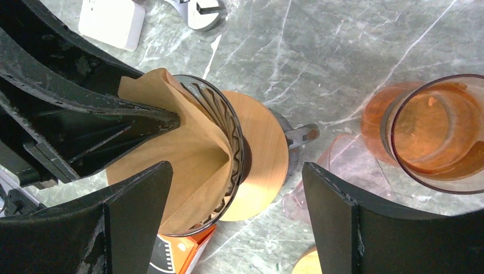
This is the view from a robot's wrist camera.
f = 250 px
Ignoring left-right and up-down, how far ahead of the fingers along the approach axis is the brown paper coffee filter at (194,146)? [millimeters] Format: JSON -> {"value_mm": 37}
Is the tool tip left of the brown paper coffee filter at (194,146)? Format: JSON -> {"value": false}
